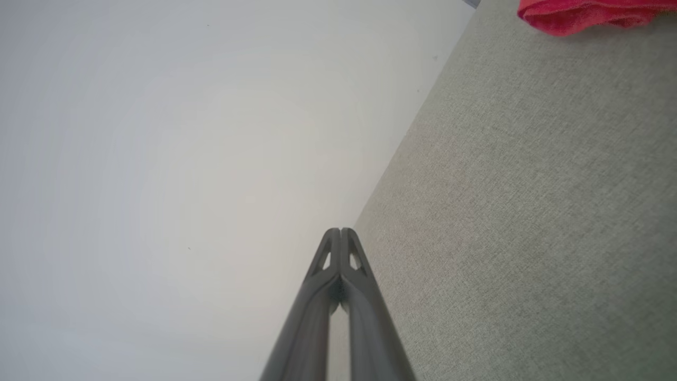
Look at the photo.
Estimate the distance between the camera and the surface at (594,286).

12.0 centimetres

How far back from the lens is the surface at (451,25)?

48.6 centimetres

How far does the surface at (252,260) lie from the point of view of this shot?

65.0 centimetres

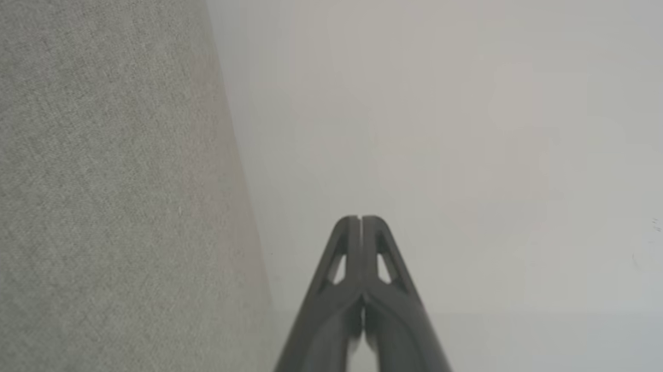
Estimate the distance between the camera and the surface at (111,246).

21.4 centimetres

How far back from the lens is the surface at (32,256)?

16.8 centimetres

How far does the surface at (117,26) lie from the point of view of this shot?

21.6 centimetres

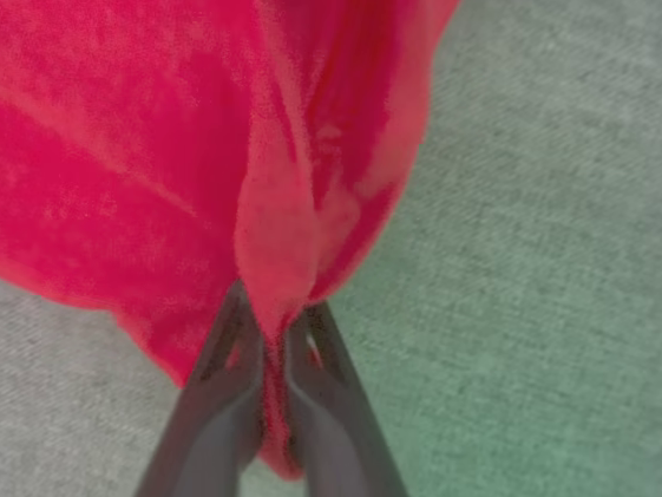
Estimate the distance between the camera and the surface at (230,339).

8.1 centimetres

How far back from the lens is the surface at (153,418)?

11.0 centimetres

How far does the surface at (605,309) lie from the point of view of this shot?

10.6 centimetres

